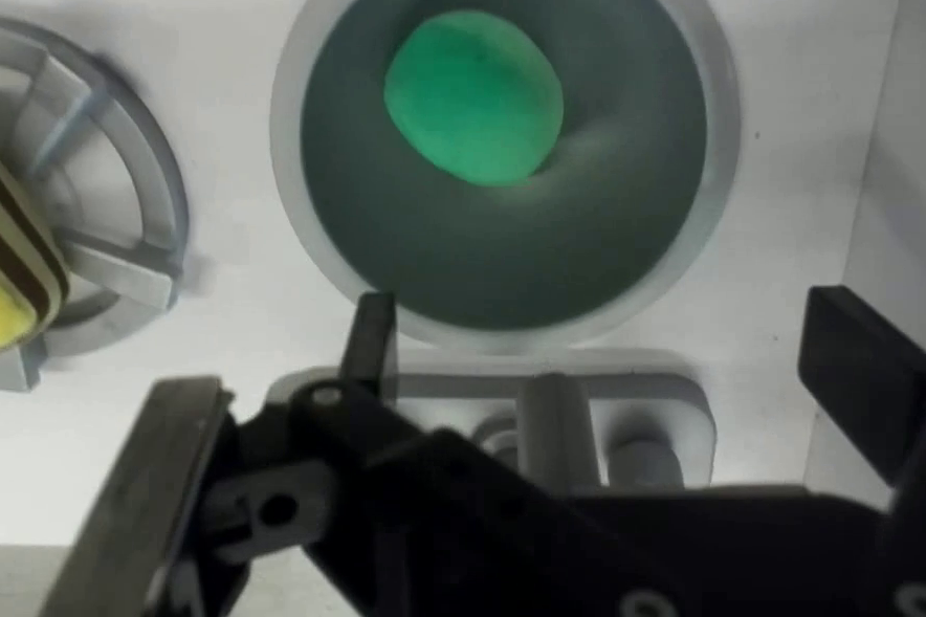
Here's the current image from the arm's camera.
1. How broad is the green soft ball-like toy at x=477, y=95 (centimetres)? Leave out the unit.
6.6
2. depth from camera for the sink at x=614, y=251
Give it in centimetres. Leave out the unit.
28.3
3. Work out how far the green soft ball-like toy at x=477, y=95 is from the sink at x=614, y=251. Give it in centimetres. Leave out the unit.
7.6
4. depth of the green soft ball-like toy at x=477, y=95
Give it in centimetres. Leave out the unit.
27.0
